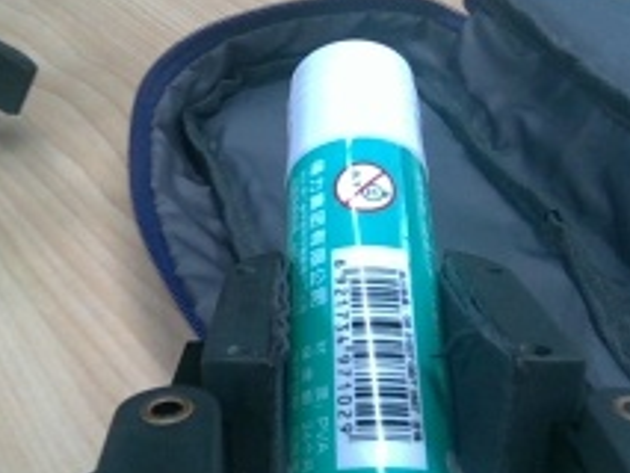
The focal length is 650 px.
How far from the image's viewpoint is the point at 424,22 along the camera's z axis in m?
0.26

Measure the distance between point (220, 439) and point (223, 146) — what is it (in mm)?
188

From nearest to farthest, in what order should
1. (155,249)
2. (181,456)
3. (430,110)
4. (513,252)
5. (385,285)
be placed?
(181,456), (385,285), (155,249), (513,252), (430,110)

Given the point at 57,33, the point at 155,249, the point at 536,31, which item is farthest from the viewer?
the point at 57,33

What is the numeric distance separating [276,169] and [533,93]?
0.09 metres

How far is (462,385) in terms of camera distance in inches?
3.16

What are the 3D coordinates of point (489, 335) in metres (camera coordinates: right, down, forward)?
(0.021, 0.012, 0.075)

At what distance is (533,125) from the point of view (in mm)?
226

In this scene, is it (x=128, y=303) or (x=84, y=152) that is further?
(x=84, y=152)

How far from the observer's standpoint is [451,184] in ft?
0.74

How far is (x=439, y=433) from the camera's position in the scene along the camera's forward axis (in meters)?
0.08

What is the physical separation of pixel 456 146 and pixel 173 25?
0.17 meters

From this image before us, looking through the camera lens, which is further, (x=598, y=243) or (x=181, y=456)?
(x=598, y=243)

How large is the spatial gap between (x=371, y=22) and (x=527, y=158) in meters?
0.09

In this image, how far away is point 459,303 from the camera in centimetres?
8.5

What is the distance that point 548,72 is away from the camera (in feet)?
0.73

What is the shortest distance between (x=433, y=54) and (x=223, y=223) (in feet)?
0.38

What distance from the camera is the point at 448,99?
25.6 centimetres

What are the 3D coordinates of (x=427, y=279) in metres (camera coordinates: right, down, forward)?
(0.016, 0.006, 0.091)

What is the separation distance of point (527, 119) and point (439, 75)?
5.0cm

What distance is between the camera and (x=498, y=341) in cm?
7.4

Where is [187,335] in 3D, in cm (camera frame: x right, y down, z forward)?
(-4.0, 3.2, 20.3)
